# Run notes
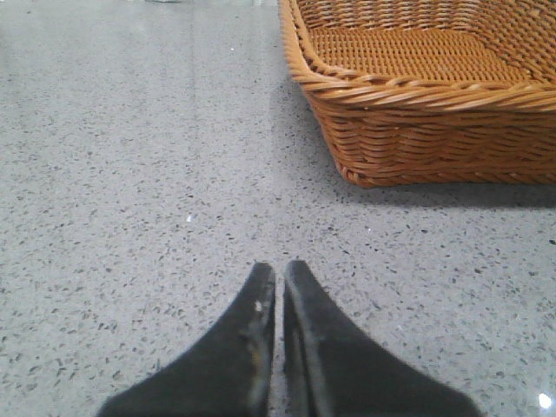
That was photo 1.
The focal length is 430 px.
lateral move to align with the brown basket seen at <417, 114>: Right 2.4 inches
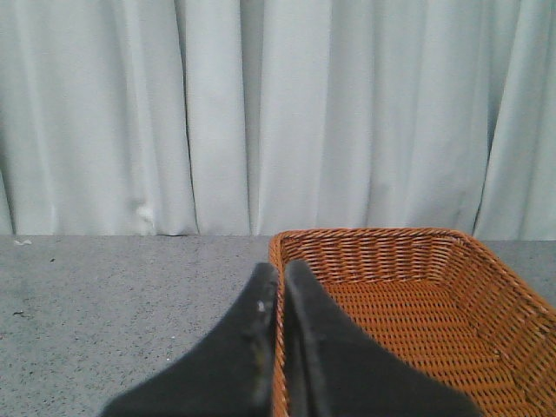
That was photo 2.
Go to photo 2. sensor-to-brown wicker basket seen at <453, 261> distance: 20.1 inches
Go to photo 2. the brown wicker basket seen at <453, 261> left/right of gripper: Right
